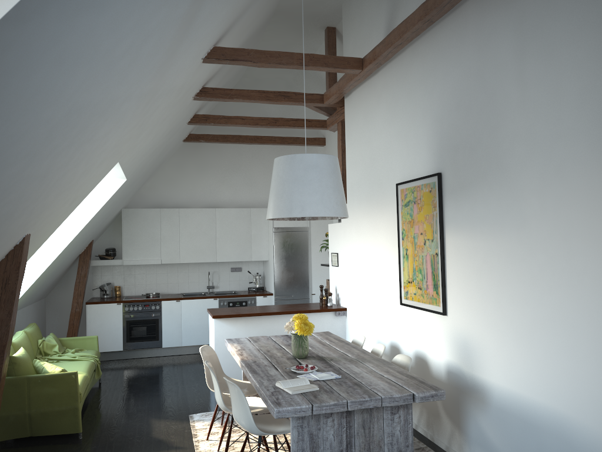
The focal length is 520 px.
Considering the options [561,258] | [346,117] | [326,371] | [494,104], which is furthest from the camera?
[346,117]

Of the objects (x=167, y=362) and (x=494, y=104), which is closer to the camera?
(x=494, y=104)

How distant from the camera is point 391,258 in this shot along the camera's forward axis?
5.31 meters

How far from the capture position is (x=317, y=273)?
29.3 ft

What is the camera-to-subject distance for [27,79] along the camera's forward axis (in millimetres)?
2098

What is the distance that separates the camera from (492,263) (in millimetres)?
3696

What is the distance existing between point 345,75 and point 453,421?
3.70 metres

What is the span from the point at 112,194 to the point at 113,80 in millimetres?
3638

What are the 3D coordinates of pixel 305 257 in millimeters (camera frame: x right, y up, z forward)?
(85, -534, 8851)

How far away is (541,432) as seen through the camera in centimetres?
324

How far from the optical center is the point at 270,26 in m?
7.24

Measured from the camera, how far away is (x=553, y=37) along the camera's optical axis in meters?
3.11

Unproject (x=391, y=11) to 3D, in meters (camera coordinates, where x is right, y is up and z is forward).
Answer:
(0.91, 2.15, 5.23)

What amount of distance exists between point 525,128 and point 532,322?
1240 mm

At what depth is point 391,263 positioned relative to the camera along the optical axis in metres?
5.30

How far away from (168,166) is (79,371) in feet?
14.3

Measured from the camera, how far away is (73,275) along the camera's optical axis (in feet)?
28.2

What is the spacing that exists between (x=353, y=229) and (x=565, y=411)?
3.56 metres

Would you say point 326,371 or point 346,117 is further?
point 346,117

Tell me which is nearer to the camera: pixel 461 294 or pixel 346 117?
pixel 461 294

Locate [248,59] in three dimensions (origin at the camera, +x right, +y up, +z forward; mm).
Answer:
(-505, 1599, 5003)

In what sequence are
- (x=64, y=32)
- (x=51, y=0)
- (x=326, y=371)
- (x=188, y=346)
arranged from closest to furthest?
(x=51, y=0) < (x=64, y=32) < (x=326, y=371) < (x=188, y=346)

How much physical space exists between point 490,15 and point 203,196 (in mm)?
6373
